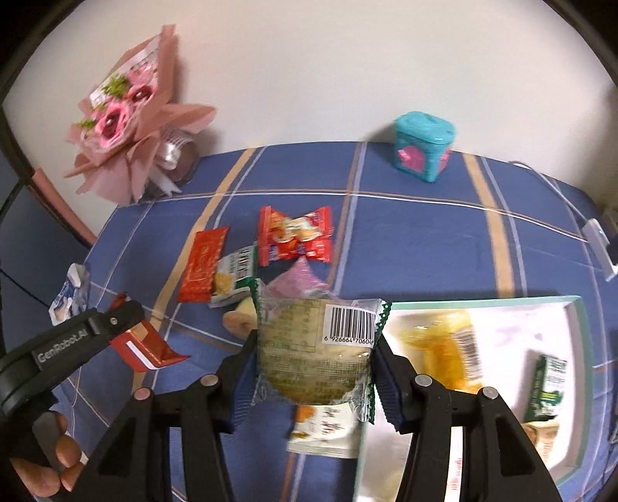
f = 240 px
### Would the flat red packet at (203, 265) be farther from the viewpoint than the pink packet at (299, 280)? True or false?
true

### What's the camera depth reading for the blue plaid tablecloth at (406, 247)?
26.0cm

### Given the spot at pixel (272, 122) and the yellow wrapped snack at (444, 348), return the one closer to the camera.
the yellow wrapped snack at (444, 348)

